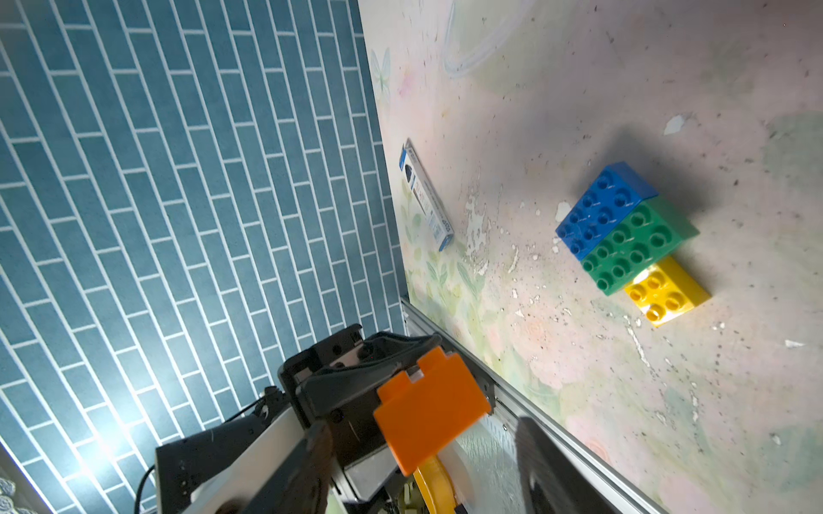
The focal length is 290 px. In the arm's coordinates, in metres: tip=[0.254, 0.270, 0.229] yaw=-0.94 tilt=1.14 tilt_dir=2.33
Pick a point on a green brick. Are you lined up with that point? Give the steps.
Green brick: at (653, 231)
Spot straight below the gripper: (753, 268)
Gap right in the image ≈ -0.041 m
Gap up in the image ≈ 0.012 m
Image right, in the arm's axes = (cos(yaw), sin(yaw)) = (cos(-0.94), sin(-0.94)) = (0.590, -0.808)
Image up, in the arm's axes = (-sin(yaw), cos(yaw)) = (0.808, 0.590)
Move = gap right * image right + gap up * image up = -0.041 * (0.590, -0.808) + 0.012 * (0.808, 0.590) = (-0.014, 0.040) m
Goal = tip + move = (0.254, 0.270) + (-0.014, 0.040) = (0.240, 0.310) m
Length of the move = sqrt((-0.014)^2 + 0.040^2) = 0.042 m
Lined up (within 0.02 m)? 0.042 >= 0.02, so no
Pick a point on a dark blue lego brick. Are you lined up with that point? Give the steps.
Dark blue lego brick: at (618, 189)
Spot straight below the gripper: (753, 268)
Gap right in the image ≈ -0.069 m
Gap up in the image ≈ 0.028 m
Image right, in the arm's axes = (cos(yaw), sin(yaw)) = (cos(-0.94), sin(-0.94)) = (0.590, -0.808)
Image up, in the arm's axes = (-sin(yaw), cos(yaw)) = (0.808, 0.590)
Move = gap right * image right + gap up * image up = -0.069 * (0.590, -0.808) + 0.028 * (0.808, 0.590) = (-0.018, 0.072) m
Goal = tip + move = (0.254, 0.270) + (-0.018, 0.072) = (0.236, 0.342) m
Length of the move = sqrt((-0.018)^2 + 0.072^2) = 0.074 m
Lined up (within 0.02 m)? 0.074 >= 0.02, so no
